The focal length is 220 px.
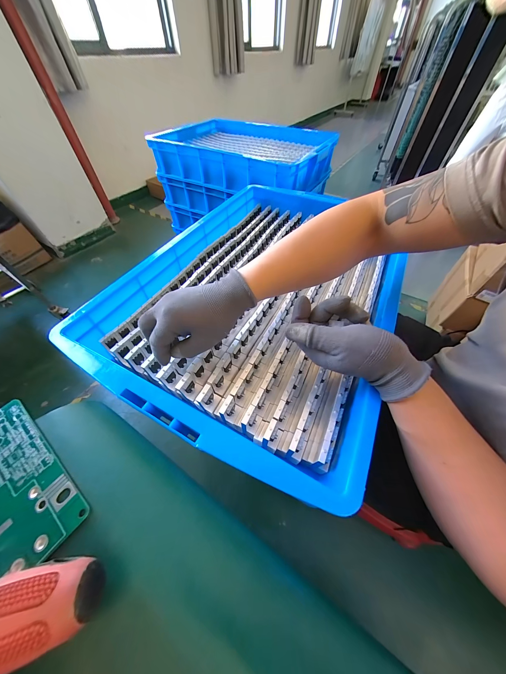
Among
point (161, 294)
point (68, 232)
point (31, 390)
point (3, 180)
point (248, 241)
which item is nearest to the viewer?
point (161, 294)

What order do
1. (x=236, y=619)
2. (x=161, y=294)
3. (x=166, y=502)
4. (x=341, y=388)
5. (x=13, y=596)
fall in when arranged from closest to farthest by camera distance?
(x=13, y=596)
(x=236, y=619)
(x=166, y=502)
(x=341, y=388)
(x=161, y=294)

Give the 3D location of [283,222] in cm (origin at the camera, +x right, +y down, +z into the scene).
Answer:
(8.5, -31.5, 60.5)

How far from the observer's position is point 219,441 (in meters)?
0.22

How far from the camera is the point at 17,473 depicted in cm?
15.2

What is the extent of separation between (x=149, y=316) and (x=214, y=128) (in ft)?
4.14

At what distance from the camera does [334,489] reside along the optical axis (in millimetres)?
199

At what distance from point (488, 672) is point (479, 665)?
22 millimetres

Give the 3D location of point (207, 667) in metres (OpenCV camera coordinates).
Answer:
(-0.024, 0.175, 0.116)

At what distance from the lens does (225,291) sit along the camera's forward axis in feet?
0.87

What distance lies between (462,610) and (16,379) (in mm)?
2132

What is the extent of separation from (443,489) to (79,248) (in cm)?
262.4

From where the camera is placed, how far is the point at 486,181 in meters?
0.22

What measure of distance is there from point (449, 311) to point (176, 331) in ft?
4.11

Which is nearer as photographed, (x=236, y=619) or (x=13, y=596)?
(x=13, y=596)

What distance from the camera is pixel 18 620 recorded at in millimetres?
93

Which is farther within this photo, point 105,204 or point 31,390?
point 105,204

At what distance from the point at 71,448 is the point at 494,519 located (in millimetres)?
363

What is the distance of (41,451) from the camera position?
160 mm

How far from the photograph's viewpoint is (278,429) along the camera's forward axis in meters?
0.30

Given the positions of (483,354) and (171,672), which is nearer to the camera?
(171,672)

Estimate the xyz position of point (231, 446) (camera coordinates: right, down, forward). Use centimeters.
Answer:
(-2.2, 11.0, 21.8)

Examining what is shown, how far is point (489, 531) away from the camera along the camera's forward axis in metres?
0.19
